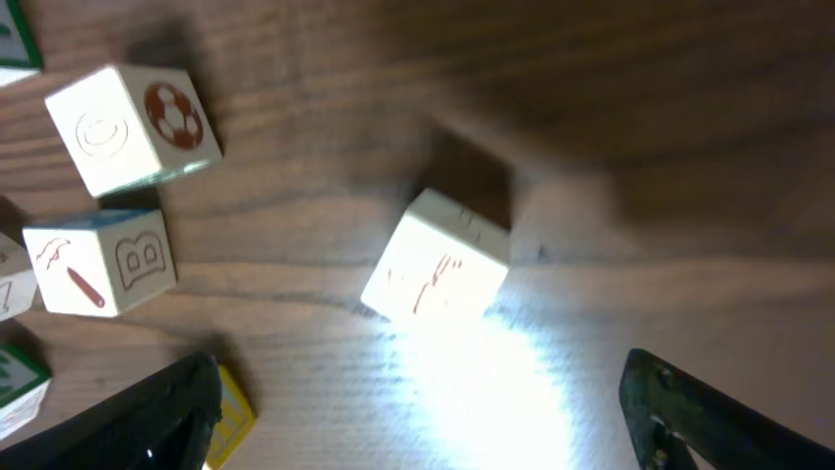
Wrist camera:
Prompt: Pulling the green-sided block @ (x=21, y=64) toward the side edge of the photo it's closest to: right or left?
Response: left

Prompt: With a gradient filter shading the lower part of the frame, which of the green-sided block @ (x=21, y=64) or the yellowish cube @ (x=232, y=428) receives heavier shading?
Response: the yellowish cube

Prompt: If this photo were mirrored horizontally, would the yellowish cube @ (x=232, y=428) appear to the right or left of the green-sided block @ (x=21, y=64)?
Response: left

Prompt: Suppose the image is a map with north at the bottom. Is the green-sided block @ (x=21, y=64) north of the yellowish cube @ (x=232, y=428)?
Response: no

